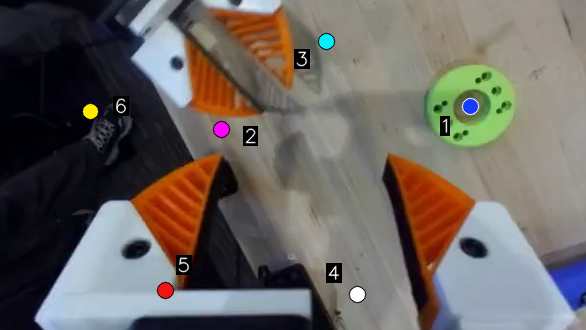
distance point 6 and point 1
144.6 centimetres

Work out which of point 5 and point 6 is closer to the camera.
point 5

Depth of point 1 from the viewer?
39.5 centimetres

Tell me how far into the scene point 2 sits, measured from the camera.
45.6 centimetres

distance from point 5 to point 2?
36.7 centimetres

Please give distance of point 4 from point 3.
32.8 centimetres

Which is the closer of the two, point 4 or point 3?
point 3

